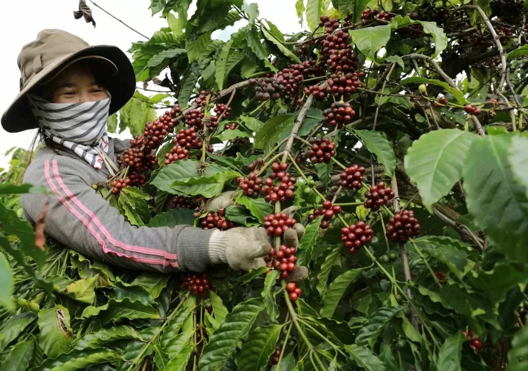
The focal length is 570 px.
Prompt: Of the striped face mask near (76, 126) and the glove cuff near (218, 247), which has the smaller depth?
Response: It's the glove cuff.

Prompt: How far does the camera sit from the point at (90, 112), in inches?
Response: About 61.2 inches.

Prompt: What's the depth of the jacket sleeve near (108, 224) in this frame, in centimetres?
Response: 133.4 centimetres, roughly.

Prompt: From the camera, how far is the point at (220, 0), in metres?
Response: Close to 1.578 metres.

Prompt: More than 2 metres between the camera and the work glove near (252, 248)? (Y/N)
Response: N

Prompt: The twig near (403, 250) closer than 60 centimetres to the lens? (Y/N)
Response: N

